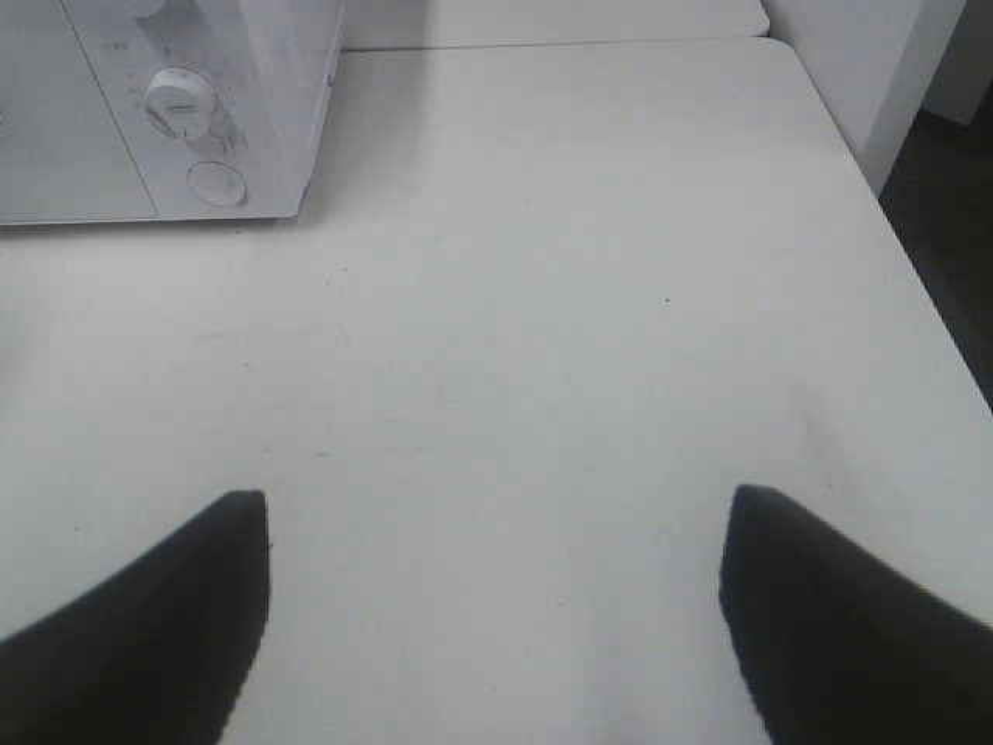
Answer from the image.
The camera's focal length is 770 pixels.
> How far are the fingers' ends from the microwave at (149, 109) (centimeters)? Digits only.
40.7
